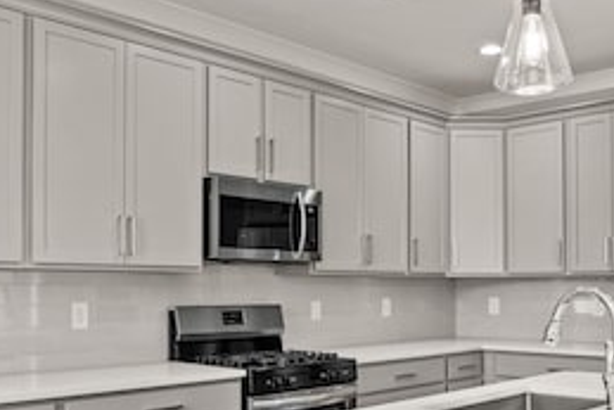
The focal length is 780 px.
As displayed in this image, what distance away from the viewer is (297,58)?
4323mm

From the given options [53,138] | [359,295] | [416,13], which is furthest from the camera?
[359,295]

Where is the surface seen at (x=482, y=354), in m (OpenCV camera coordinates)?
(1.10, 0.94, 4.82)

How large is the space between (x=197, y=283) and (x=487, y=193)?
2145 millimetres

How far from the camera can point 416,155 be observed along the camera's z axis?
5039mm

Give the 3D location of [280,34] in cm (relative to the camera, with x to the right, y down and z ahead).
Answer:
(-13, -86, 413)

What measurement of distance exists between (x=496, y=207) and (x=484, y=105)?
27.9 inches

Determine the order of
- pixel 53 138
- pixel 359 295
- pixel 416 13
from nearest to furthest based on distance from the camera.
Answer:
pixel 53 138 < pixel 416 13 < pixel 359 295

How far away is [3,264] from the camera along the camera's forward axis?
3031 millimetres

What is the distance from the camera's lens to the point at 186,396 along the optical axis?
3.16 metres

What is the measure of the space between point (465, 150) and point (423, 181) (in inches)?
16.2

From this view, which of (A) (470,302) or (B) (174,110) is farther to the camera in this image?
(A) (470,302)

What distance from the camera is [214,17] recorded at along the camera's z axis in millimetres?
3875

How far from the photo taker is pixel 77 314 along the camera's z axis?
350 centimetres

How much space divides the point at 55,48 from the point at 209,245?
1098 millimetres

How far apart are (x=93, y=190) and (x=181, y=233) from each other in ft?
1.58

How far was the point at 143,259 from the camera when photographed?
11.5ft

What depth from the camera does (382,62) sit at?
15.2 feet

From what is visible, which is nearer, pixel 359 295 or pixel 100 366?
pixel 100 366

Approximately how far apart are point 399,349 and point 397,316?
0.58 metres

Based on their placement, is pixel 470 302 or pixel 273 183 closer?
pixel 273 183

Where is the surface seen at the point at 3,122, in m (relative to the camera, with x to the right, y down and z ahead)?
(-1.17, -0.31, 3.08)

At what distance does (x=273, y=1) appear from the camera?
3666 millimetres
